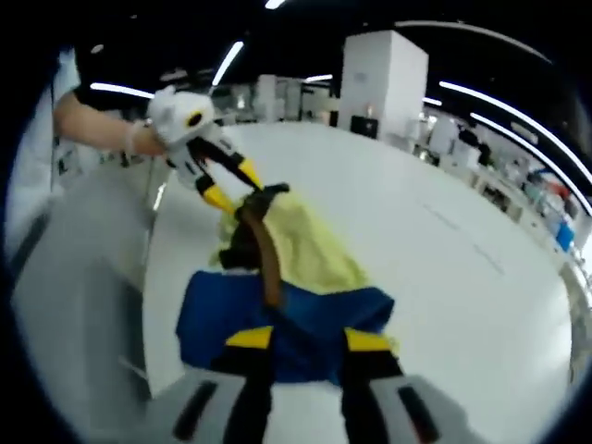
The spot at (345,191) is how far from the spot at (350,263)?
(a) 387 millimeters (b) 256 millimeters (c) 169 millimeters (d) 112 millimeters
b
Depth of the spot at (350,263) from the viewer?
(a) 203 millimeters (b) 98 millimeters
a
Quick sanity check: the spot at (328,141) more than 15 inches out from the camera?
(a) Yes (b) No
a
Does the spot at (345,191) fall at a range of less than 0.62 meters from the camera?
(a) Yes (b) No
a
